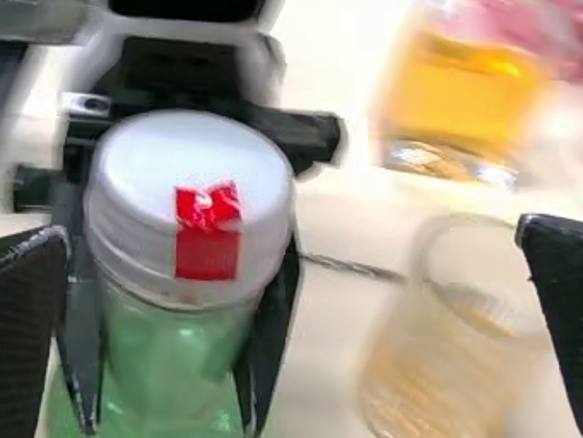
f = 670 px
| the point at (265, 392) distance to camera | 0.151 m. |
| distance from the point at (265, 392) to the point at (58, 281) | 0.071 m. |
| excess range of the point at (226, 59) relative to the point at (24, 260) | 0.103 m. |
